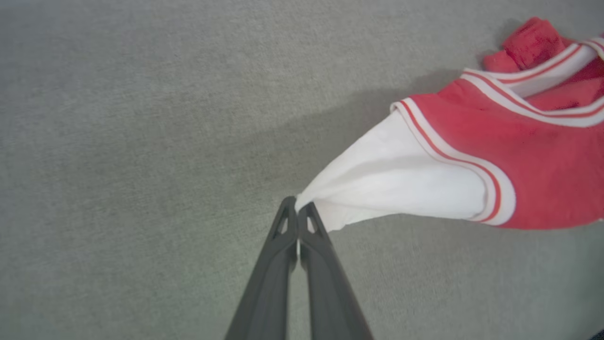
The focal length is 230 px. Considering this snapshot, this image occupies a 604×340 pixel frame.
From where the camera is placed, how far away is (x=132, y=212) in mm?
159

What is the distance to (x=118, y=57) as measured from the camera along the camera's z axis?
0.166m

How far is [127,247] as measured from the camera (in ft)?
0.518

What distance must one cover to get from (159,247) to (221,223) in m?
0.046

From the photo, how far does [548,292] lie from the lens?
0.235 meters

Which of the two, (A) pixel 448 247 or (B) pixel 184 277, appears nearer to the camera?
(B) pixel 184 277

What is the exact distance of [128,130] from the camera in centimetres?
16.2

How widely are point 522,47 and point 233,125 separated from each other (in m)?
0.278

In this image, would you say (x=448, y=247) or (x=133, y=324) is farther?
(x=448, y=247)

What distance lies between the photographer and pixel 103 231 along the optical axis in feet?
0.512

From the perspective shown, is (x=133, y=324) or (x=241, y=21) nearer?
(x=133, y=324)

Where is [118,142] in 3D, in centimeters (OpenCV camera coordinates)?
(-13.1, -2.7, 16.1)

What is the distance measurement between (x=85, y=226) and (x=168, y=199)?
5.9cm

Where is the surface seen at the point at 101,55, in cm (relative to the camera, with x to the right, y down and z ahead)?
(-15.0, -9.3, 16.5)

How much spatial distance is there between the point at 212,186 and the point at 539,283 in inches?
13.36

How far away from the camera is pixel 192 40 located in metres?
0.176

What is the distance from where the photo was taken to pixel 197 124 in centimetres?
17.0

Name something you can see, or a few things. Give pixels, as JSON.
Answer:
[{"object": "white sleeve", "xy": [401, 188]}]
